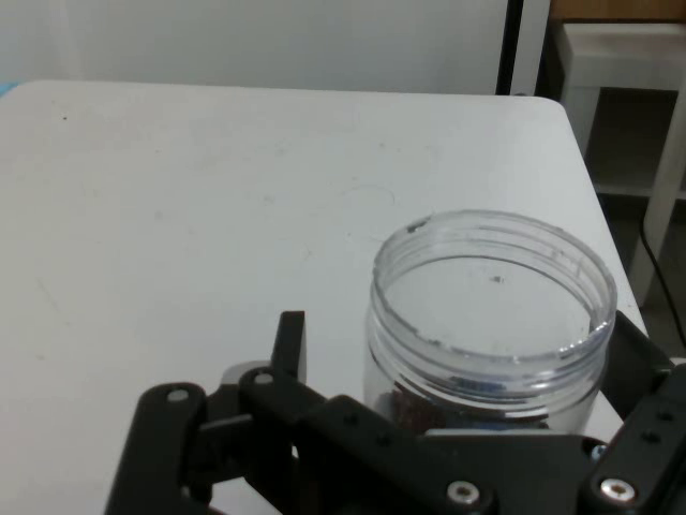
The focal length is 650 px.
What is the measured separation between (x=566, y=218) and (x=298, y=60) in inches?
28.29

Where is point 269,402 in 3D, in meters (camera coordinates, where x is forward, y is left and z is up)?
(0.134, 0.015, -0.030)

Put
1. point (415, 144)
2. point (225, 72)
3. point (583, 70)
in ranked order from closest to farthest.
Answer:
point (415, 144) → point (583, 70) → point (225, 72)

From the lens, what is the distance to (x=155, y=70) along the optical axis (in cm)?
113.3

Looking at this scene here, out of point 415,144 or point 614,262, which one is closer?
point 614,262

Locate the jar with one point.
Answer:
(493, 322)

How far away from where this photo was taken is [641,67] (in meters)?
1.02

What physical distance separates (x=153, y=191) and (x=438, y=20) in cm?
67.7

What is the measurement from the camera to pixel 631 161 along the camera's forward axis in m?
1.24

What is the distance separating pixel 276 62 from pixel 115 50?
276mm

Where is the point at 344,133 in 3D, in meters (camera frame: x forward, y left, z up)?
(0.626, -0.001, 0.119)

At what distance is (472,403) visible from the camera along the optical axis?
149mm

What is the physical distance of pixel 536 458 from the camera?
0.11 metres

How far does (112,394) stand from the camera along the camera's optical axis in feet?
1.21

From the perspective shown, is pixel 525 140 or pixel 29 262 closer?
pixel 29 262

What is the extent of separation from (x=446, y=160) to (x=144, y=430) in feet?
1.61

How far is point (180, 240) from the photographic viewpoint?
48.8cm

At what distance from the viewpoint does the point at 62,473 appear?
328 millimetres
